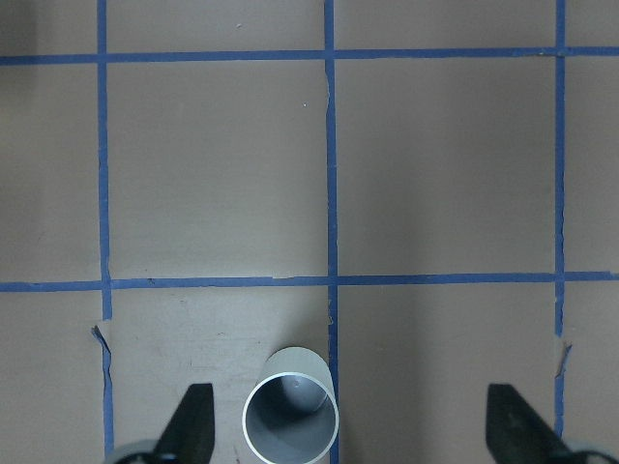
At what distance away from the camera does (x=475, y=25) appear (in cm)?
46.9

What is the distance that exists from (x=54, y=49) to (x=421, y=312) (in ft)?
1.57

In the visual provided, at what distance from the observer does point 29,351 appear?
0.48 m

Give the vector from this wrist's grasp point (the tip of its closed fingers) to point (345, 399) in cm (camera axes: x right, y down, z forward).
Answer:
(2.2, 12.2, 31.8)

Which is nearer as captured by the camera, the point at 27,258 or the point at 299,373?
the point at 299,373

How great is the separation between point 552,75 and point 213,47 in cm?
35.8

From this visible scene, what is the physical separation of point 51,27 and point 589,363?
674 mm

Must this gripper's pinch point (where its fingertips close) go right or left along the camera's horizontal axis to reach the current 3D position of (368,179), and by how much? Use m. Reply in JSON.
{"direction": "right", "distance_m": 0.047}

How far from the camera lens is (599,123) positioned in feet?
1.54

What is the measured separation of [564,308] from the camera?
0.47 m

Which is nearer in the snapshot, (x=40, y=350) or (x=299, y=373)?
(x=299, y=373)

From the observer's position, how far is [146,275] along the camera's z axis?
476 mm

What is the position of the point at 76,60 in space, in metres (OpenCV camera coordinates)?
(-0.250, -0.181, 0.471)

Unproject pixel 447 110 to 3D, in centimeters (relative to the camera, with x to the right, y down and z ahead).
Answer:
(14.1, -12.7, 47.1)

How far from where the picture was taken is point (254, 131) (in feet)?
1.55

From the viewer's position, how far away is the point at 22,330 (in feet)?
1.56

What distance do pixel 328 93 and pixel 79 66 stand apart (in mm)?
264

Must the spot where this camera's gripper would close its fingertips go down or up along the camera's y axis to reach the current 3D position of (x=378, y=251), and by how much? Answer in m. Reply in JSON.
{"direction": "up", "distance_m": 0.037}

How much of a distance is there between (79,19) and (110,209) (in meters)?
0.20

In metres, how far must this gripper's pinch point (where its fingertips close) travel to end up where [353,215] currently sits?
0.32

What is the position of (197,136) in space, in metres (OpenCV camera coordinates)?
(-0.122, -0.100, 0.473)

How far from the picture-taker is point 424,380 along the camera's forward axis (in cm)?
47.6

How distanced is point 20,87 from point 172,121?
0.543ft

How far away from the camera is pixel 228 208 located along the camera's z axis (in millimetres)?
474

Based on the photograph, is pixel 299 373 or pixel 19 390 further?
pixel 19 390
